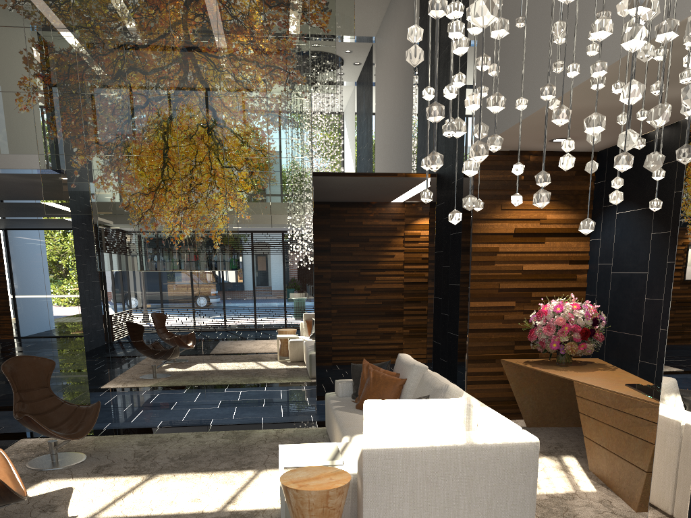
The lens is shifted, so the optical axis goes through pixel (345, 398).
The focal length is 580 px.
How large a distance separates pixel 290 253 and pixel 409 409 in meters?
4.26

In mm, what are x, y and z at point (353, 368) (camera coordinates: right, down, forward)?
(75, -293, 5656)

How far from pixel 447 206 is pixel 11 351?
10.6m

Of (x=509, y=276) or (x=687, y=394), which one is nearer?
(x=687, y=394)

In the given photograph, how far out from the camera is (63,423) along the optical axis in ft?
16.9

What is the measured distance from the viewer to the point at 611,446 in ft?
14.3

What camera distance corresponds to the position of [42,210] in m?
10.7

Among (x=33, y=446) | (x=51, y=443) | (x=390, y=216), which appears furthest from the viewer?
(x=390, y=216)

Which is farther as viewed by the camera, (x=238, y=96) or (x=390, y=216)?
(x=390, y=216)

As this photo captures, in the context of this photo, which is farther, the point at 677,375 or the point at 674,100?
the point at 674,100

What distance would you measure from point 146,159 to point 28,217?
307 inches

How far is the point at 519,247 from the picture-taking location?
604 centimetres

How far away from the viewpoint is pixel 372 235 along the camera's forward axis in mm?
10040

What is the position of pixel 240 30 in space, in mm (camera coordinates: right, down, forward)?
(-1033, -3633, 5730)

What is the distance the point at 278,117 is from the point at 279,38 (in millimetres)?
735

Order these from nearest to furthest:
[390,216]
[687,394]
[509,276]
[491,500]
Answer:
[687,394]
[491,500]
[509,276]
[390,216]

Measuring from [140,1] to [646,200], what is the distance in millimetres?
5087

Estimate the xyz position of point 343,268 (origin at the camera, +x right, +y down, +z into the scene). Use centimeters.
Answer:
(-4, -225, 1009)

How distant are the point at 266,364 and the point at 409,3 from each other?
178 inches

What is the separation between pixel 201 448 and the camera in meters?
5.51

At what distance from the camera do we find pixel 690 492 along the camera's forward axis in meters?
2.88

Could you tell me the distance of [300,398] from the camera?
751 cm

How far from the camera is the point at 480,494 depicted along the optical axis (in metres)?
3.34
